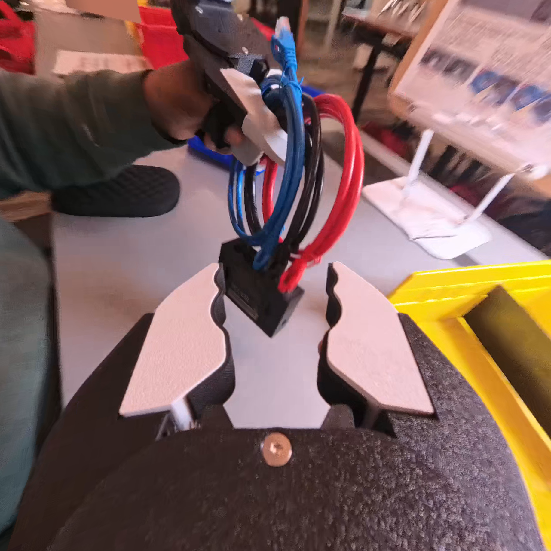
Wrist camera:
[request] The spot at pixel 153,157 is how far from the camera (cm)? Digits only.
[reply] 50.2
[request] Give me the depth of the spot at pixel 38,26. [cm] Digits only.
[reply] 85.2
[request] I need to know: is the spot at pixel 7,303 over 40 cm from the camera?
[reply] no
[request] The spot at pixel 90,249 is how far from the camera (cm)? Digits only.
[reply] 34.1
[request] What is the depth value of the spot at pixel 516,362 (cm)? Digits only.
[reply] 27.8
[request] Could you tell me how far apart the spot at pixel 516,362 and the spot at pixel 41,155 really are (cm)? Digits only.
[reply] 60.8
[request] Please estimate how far the spot at pixel 410,151 lies from the spot at pixel 90,249. [cm] Digits only.
[reply] 285.8
